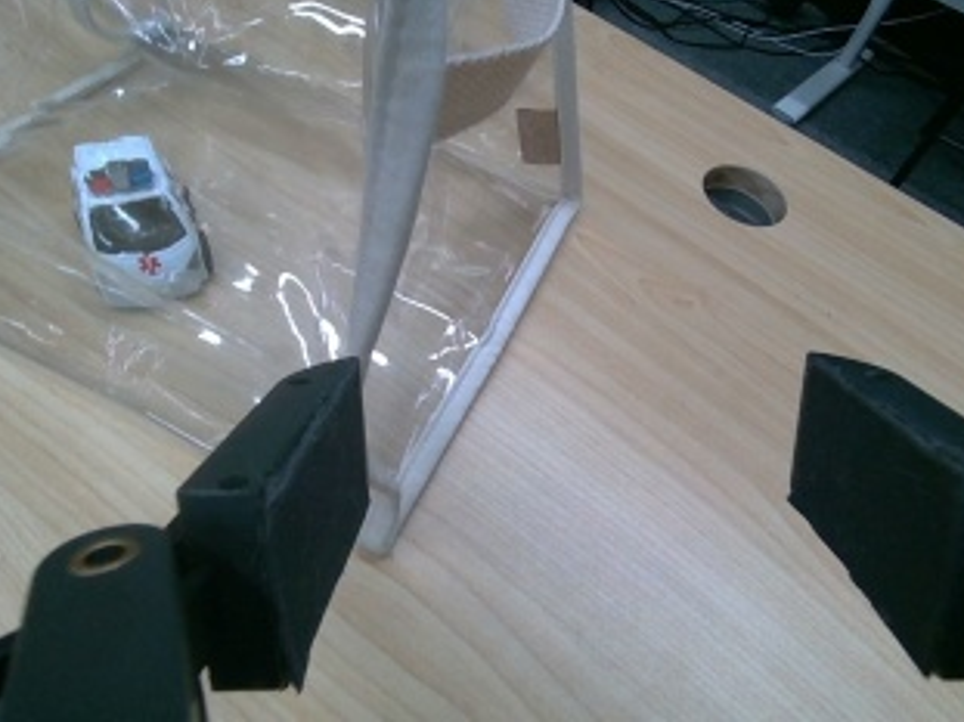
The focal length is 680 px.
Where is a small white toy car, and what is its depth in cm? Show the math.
Pixel: (147, 243)
Edge pixels: (114, 140), (161, 294)
Apparent span = sqrt((161 - 114)^2 + (294 - 140)^2) = 161 px
Real span: about 6.2 cm
Distance from the camera = focal length * real span / apparent span = 680 * 6.2 / 161 = 26.2 cm
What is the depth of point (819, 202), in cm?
38.3
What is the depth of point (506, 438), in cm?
26.3
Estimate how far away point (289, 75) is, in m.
0.363
